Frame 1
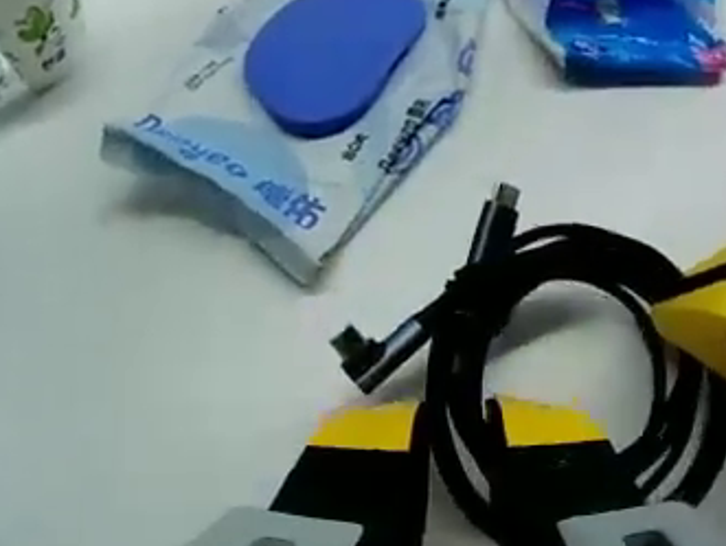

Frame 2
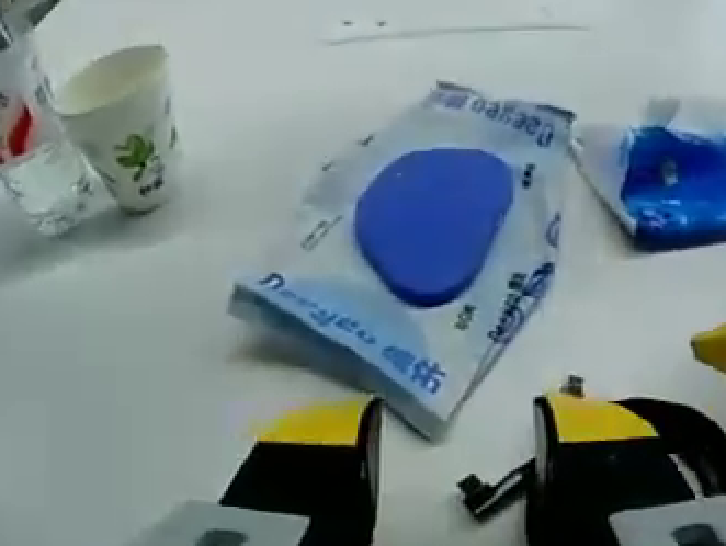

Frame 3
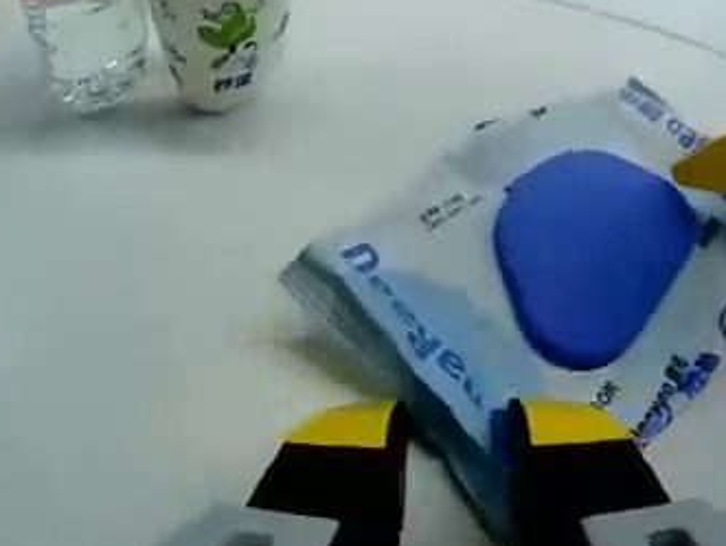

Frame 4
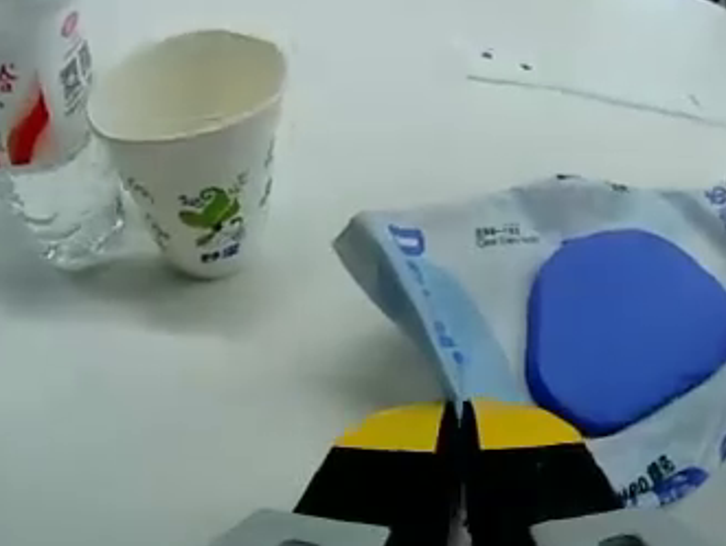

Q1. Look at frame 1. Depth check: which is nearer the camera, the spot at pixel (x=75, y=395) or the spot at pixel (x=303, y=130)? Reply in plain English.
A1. The spot at pixel (x=75, y=395) is the nearer one.

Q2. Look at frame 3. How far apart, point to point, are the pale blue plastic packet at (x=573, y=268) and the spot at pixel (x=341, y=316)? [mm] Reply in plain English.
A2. Approximately 82 mm.

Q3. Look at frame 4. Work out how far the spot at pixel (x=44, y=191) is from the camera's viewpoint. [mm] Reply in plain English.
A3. The spot at pixel (x=44, y=191) sits about 147 mm away.

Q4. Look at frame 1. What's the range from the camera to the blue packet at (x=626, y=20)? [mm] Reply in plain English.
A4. I'd say 202 mm.

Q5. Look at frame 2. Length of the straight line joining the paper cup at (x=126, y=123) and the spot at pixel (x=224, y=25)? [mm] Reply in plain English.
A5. Around 286 mm, point to point.

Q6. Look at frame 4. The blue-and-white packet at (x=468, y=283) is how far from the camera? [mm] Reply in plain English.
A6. 142 mm from the camera.

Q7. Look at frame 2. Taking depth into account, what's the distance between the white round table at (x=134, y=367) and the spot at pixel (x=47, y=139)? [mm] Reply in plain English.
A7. I get 135 mm.

